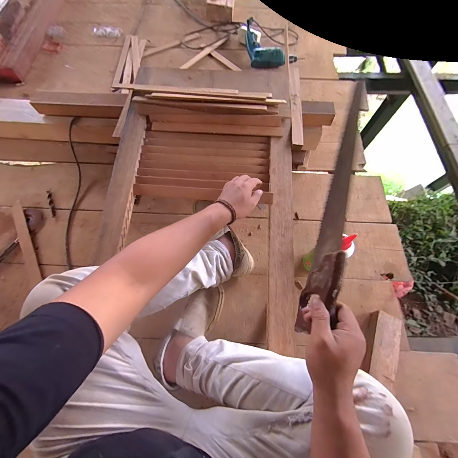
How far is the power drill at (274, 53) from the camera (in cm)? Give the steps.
Endpoints: (247, 19), (296, 62)
Real size ≈ 31.0 cm
Apparent size = sqrt((296 - 247)^2 + (62 - 19)^2) = 65 px
Focal length ≈ 210 px
Distance = focal length * real size / apparent size = 210 * 31.0 / 65 = 100.2 cm
